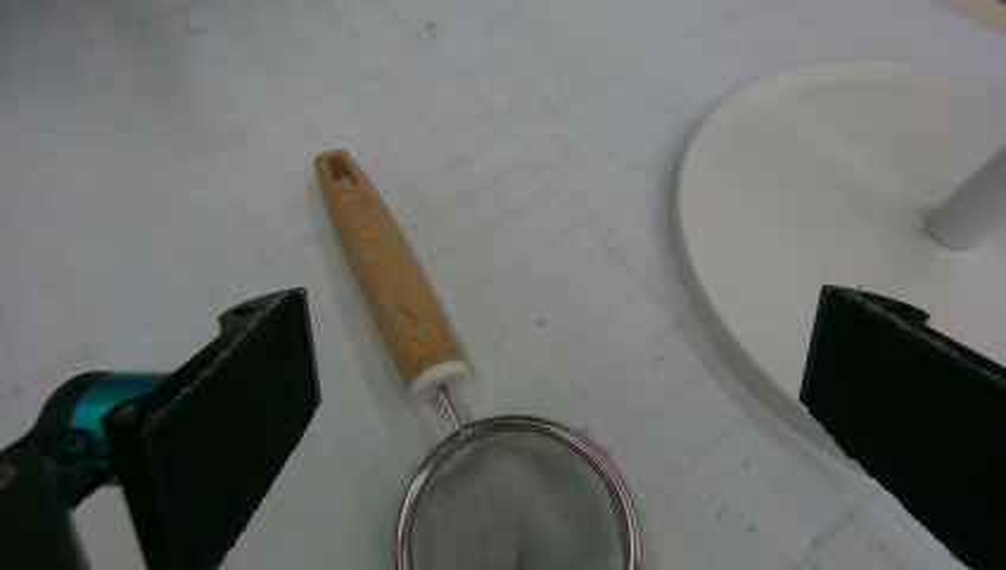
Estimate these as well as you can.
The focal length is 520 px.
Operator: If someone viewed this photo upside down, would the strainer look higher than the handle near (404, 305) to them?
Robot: yes
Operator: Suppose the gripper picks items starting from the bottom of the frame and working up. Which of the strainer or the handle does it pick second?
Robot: the handle
